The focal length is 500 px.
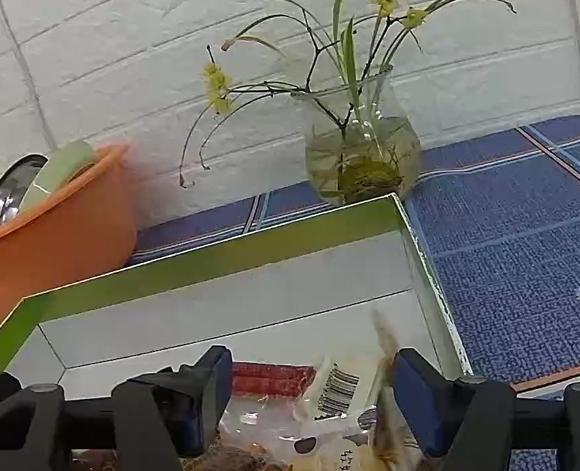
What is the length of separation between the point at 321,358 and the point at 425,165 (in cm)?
30.1

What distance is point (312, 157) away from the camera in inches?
18.76

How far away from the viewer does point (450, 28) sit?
510mm

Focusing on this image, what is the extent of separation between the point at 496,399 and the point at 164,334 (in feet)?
0.948

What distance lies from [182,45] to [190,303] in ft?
1.128

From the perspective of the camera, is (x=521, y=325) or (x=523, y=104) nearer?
(x=521, y=325)

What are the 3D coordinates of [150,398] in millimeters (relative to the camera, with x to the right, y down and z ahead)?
(-26, 30, 88)

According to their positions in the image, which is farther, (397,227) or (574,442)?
(397,227)

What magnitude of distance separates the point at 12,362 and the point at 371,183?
0.329 meters

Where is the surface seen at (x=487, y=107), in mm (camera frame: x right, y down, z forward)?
(227, -149, 544)

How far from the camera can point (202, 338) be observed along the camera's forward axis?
34.1cm

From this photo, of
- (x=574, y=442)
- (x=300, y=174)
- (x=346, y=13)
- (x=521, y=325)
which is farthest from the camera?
(x=300, y=174)

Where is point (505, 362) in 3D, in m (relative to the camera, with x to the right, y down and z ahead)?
(0.110, 0.066, 0.238)

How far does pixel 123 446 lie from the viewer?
0.071m

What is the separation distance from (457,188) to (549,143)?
0.133 meters

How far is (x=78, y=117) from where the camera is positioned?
59.2 centimetres

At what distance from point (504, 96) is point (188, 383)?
1.779 ft

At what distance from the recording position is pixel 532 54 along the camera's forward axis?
1.674ft

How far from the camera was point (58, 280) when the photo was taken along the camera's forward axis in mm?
412

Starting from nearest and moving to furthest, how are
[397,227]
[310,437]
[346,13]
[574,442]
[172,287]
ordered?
[574,442], [310,437], [397,227], [172,287], [346,13]

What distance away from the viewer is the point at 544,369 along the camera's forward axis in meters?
0.222

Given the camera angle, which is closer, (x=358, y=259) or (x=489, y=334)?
(x=489, y=334)

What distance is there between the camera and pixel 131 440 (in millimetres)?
72
